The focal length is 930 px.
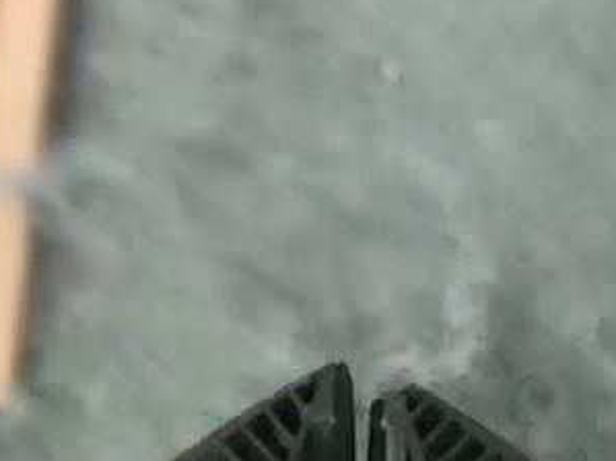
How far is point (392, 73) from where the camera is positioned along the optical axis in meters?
0.19

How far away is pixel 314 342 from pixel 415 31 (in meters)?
0.07

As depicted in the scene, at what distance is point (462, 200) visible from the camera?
186 mm

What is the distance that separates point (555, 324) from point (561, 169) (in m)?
0.03

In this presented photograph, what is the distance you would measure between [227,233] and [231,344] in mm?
21

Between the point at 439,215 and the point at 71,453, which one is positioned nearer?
the point at 71,453

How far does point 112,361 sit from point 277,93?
0.197 feet

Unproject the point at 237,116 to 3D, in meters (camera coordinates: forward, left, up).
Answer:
(0.184, 0.013, 0.022)

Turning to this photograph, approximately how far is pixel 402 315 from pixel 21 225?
0.07 m

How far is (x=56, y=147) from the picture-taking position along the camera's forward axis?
7.02 inches

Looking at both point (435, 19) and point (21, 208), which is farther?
point (435, 19)

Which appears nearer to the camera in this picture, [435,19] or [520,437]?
[520,437]

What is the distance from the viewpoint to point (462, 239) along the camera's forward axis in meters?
0.18

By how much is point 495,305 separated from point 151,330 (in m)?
0.07

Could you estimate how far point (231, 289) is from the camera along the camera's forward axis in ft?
0.57

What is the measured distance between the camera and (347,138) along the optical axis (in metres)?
0.19

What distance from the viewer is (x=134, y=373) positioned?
0.554 feet

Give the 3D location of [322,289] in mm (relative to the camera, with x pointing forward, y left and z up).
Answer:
(177, -3, -11)

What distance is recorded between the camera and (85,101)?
0.18m

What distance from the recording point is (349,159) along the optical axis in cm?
18.5

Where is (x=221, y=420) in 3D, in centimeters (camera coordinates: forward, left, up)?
(16.9, 1.5, -3.4)
